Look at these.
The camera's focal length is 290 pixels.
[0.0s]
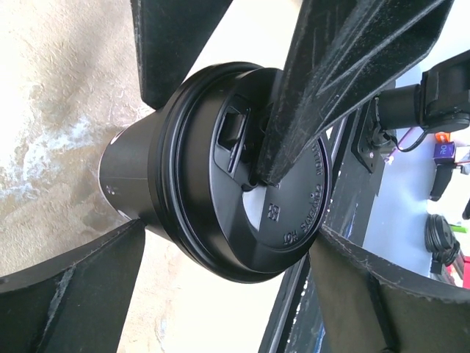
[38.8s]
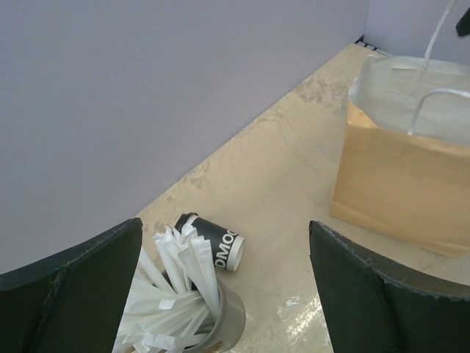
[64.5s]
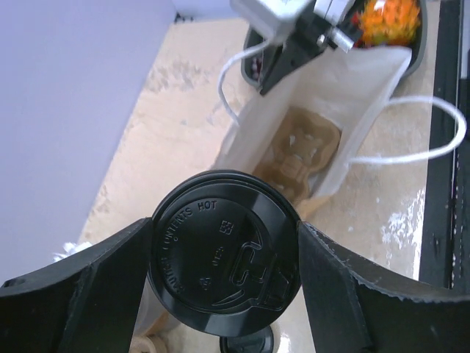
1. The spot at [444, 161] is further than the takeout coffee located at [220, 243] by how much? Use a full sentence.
The offset in depth of the spot at [444, 161] relative to the takeout coffee located at [220, 243] is 338 millimeters.
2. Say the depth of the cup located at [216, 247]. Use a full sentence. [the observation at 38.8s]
Along the camera's viewing axis, the cup located at [216, 247] is 483 millimeters out.
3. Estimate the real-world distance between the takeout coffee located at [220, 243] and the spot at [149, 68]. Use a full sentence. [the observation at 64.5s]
distance from the takeout coffee located at [220, 243] to the spot at [149, 68] is roughly 799 millimeters
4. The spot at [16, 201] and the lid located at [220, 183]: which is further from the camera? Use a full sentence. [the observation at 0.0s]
Looking at the spot at [16, 201] and the lid located at [220, 183], the one further back is the spot at [16, 201].
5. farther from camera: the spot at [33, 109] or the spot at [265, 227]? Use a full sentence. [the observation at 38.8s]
Of the spot at [33, 109] and the spot at [265, 227], the one sitting further away is the spot at [265, 227].
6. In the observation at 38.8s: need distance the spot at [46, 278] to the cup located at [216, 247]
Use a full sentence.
The actual distance between the spot at [46, 278] and the cup located at [216, 247] is close to 419 millimeters.
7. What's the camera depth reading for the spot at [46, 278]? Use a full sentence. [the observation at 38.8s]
The distance between the lens and the spot at [46, 278] is 74 millimeters.
